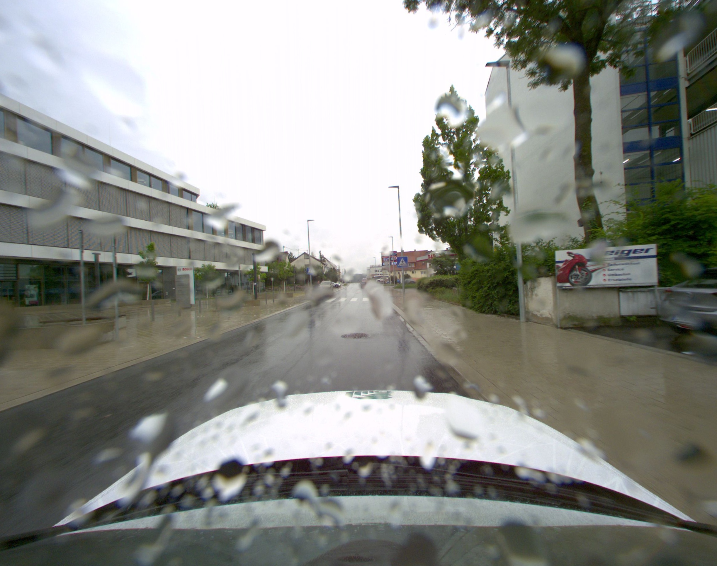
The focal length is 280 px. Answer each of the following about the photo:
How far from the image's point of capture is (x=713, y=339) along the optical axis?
5157 mm

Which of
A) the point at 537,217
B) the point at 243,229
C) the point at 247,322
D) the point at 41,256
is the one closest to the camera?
the point at 247,322

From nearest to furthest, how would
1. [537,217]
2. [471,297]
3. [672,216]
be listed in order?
[672,216] → [471,297] → [537,217]

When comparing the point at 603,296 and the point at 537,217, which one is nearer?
the point at 603,296

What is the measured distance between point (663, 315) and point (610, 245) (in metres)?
3.05

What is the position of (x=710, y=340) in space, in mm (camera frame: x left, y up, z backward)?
(-6556, -1062, -5146)

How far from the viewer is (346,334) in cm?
820

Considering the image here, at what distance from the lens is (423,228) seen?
21689 mm

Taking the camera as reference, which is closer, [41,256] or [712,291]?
[712,291]

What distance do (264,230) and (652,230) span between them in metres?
59.0

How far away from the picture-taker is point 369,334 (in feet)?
27.0

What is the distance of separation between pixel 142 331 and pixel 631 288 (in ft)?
48.0

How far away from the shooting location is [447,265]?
43558 millimetres

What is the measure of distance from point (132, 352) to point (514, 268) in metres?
11.3

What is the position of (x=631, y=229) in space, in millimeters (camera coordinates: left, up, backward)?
(-7264, 1396, -7379)

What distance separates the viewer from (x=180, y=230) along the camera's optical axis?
39.5 m

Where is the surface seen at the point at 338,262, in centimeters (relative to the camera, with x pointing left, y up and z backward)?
(210, 212, -3005)

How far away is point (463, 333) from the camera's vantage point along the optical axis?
750 centimetres

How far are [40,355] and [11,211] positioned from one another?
28.2 meters

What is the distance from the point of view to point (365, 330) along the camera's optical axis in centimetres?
893

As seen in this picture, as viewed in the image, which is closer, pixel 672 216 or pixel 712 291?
pixel 712 291

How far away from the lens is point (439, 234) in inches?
891

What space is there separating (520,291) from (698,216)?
14.1 ft
